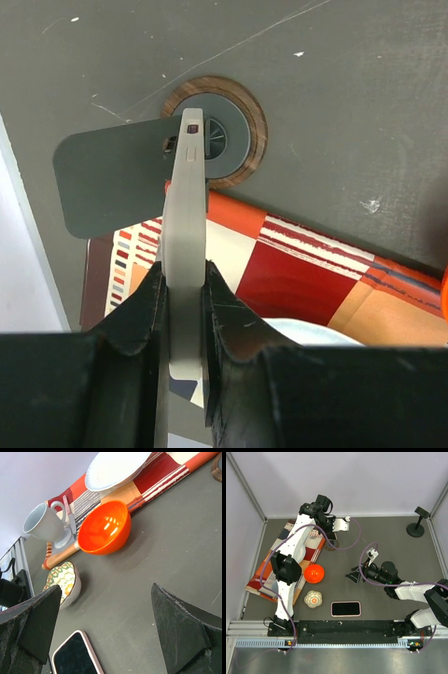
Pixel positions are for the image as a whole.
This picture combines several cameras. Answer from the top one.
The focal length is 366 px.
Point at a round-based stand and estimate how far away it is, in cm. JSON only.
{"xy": [235, 127], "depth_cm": 28.8}
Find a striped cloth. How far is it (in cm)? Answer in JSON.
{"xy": [302, 280], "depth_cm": 33.5}
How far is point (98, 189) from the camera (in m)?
0.208
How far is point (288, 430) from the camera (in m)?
0.032
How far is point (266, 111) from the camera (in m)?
0.282
